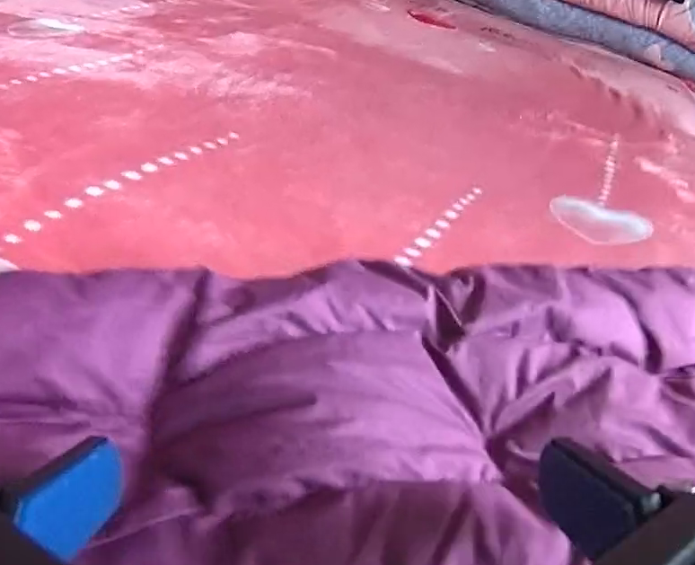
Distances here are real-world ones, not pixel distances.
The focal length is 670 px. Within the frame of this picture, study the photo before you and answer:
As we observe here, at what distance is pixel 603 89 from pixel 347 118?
0.503 m

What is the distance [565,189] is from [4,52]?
1.599 feet

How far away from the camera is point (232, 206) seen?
1.162ft

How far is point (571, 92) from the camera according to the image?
0.786 meters

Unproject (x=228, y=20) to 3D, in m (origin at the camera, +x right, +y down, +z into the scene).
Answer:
(-0.137, -0.305, 0.736)

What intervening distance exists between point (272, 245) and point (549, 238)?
178 millimetres

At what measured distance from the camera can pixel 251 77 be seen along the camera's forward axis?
1.864 ft

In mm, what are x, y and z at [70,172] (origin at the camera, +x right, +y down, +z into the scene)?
(-156, -63, 355)

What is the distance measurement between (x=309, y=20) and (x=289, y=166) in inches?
18.87

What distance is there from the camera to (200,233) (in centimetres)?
32.4

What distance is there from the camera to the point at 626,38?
1.107m

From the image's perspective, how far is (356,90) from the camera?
59.9 cm

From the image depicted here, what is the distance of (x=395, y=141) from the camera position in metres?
0.503

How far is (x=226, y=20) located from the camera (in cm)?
73.3

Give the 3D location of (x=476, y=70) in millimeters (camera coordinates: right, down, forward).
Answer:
(156, -255, 776)

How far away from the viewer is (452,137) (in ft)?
1.753
